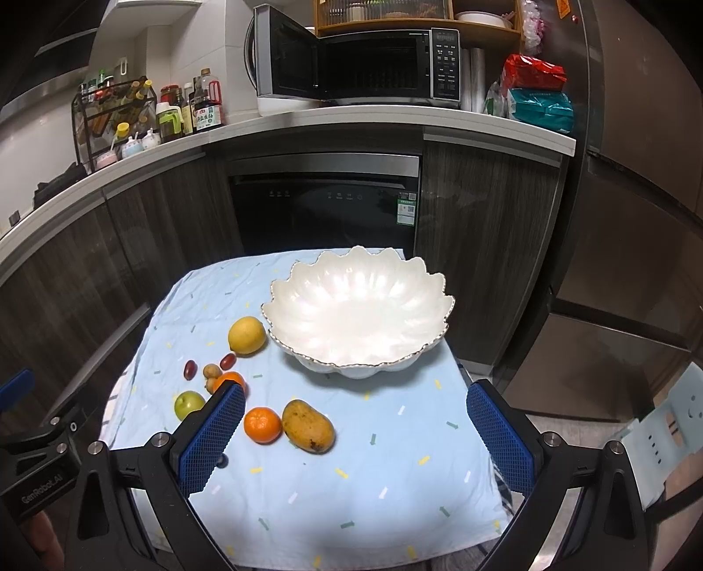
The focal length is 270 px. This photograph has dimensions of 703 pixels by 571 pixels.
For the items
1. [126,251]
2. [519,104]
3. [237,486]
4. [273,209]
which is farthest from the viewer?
[273,209]

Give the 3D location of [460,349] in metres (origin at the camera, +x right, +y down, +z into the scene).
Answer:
(0.342, 0.154, 0.826)

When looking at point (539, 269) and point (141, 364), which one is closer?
point (141, 364)

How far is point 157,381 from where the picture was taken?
342 millimetres

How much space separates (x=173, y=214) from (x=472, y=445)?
2.807ft

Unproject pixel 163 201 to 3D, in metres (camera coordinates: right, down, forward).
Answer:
(-0.528, -0.278, 0.568)

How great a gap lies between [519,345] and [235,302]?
0.72m

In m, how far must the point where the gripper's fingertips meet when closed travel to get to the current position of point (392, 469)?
0.20

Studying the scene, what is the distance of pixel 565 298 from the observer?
46.6cm

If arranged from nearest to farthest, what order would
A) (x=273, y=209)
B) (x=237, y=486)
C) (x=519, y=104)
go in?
(x=237, y=486)
(x=519, y=104)
(x=273, y=209)

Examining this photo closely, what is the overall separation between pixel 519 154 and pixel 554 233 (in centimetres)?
20.3

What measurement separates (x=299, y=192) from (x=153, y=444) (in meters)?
0.72

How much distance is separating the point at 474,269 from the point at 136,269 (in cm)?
89.1

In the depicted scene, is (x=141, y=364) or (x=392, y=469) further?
(x=141, y=364)

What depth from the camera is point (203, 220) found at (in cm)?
73.4

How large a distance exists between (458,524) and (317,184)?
735mm

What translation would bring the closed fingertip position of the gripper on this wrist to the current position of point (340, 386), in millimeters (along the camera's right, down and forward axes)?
(-21, 76, 221)

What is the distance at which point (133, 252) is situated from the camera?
520 mm

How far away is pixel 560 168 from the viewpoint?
39.9 centimetres

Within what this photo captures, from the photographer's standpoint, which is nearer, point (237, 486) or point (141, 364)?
point (237, 486)

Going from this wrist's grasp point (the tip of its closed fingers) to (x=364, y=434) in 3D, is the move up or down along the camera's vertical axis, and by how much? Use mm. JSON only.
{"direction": "down", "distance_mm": 119}

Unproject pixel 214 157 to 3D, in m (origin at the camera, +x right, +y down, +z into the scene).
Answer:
(-0.444, -0.455, 0.676)

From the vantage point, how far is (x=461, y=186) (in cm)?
52.7

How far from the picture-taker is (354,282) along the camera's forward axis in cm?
50.2

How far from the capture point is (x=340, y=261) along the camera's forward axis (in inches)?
19.86

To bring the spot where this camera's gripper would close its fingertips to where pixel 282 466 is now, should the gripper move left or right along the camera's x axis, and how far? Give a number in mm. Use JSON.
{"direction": "left", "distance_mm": 84}

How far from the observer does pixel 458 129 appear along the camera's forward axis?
17.63 inches
